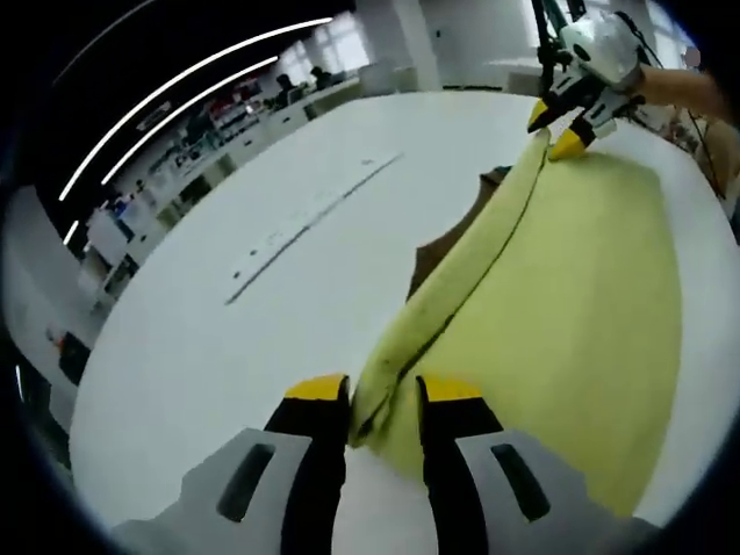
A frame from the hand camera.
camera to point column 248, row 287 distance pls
Estimated at 23 cm.
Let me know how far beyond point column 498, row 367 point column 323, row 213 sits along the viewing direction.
By about 16 cm.
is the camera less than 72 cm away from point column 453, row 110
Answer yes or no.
Yes
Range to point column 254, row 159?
That's 64 cm.
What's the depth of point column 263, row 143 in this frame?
Around 174 cm.
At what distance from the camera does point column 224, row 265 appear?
Estimated at 28 cm.
